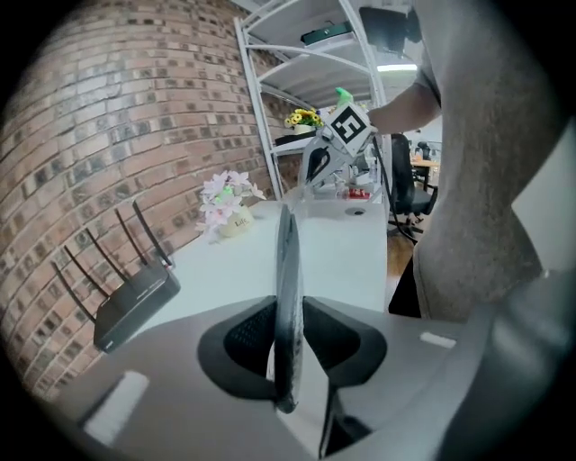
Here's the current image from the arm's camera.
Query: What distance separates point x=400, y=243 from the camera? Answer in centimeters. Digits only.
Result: 122.3
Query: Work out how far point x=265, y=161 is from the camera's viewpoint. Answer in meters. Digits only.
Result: 0.738
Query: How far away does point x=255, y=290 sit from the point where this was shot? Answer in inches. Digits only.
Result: 8.9
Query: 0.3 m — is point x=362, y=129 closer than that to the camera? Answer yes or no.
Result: Yes
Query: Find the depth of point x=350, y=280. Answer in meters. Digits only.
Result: 0.203
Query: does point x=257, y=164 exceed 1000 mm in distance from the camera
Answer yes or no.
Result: No
